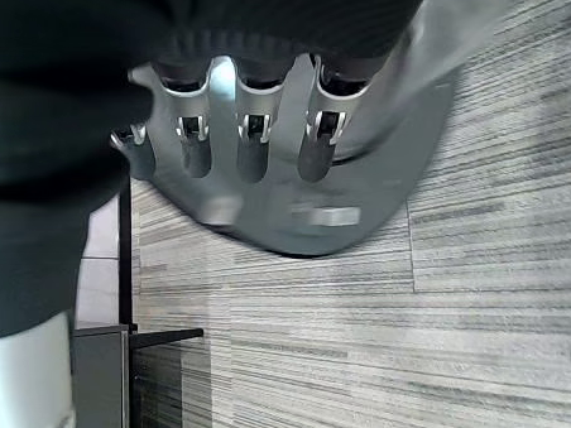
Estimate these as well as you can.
**Could you estimate how far the spot at pixel x=346, y=414 is from the camera, in centimetres?**
About 71.8 cm from the camera.

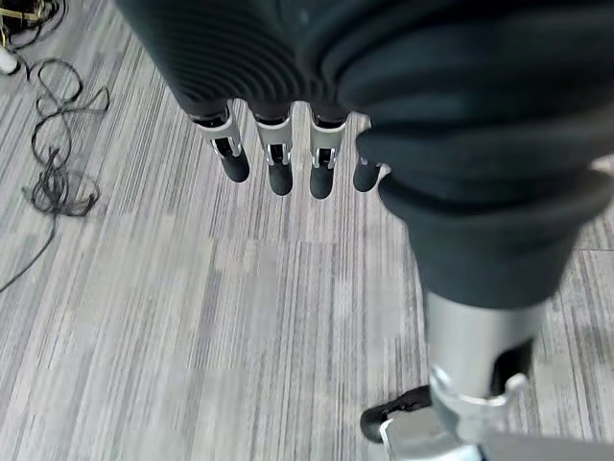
**Could you estimate how far the spot at pixel x=507, y=176 is from the camera, in centimetres?**
About 5.1 cm from the camera.

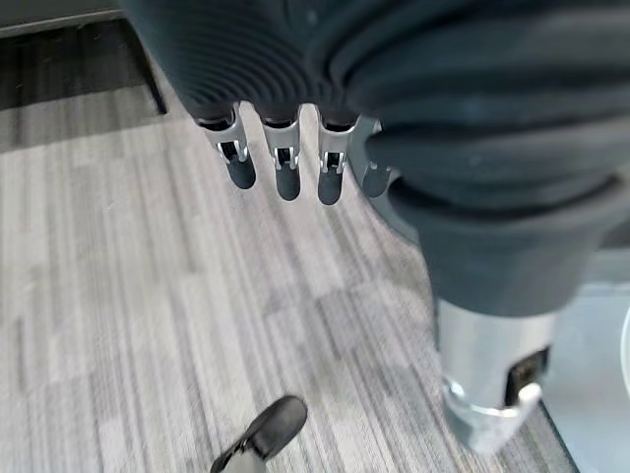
**Could you estimate how far the spot at pixel x=47, y=207 is from the camera, in centimetres?**
About 67.0 cm from the camera.

